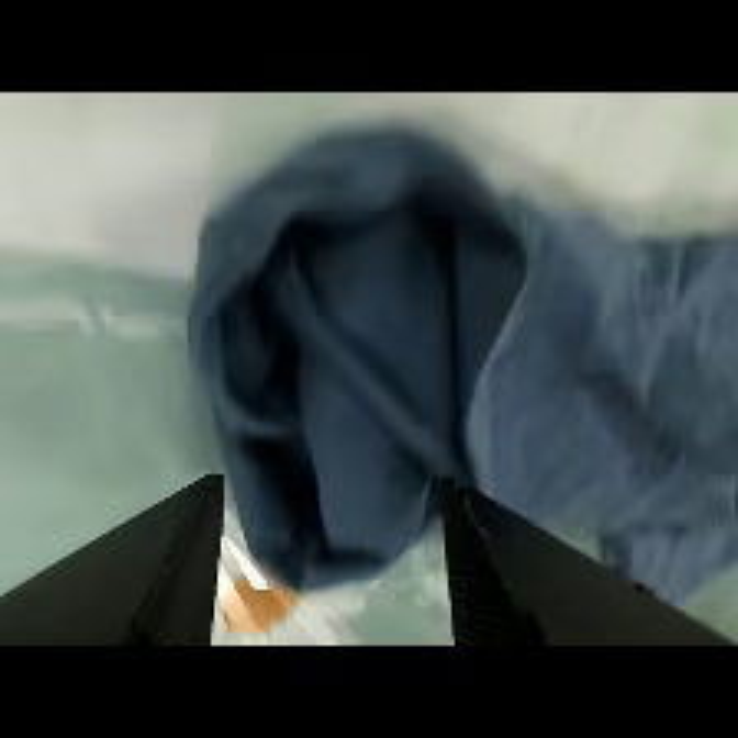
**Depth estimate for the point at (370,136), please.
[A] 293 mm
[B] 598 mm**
A

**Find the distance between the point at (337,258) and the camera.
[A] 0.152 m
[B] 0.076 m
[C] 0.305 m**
C

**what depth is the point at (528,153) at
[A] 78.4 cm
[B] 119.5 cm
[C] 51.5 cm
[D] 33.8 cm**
D

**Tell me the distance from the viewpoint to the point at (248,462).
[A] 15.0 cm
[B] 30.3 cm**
B

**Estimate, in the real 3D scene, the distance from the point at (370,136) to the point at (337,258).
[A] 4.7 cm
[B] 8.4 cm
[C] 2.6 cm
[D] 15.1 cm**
A

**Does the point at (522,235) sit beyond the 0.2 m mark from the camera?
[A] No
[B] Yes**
B

